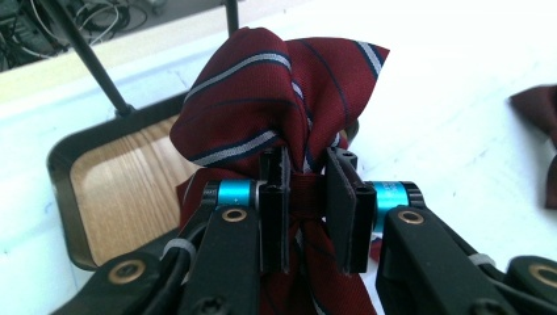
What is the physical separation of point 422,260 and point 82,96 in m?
0.29

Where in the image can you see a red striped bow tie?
[276,112]

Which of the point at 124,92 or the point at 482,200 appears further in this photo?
the point at 124,92

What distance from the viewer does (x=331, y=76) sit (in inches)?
3.71

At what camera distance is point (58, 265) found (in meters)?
0.18

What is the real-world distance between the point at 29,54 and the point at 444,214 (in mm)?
1471

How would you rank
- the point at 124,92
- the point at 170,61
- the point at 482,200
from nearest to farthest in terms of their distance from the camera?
the point at 482,200 → the point at 124,92 → the point at 170,61

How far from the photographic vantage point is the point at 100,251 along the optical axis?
6.85 inches

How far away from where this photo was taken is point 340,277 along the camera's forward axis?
0.08 meters

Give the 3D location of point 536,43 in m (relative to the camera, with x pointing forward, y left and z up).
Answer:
(0.311, -0.285, 0.124)

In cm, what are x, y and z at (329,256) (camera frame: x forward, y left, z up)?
(8.6, -1.6, -3.1)

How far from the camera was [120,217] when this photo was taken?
0.607ft

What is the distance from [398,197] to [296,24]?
0.904 feet

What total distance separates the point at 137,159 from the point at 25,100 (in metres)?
0.13

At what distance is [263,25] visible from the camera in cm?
30.3

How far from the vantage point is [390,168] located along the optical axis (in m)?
0.22

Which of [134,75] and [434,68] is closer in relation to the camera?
[134,75]

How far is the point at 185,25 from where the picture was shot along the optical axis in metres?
0.32
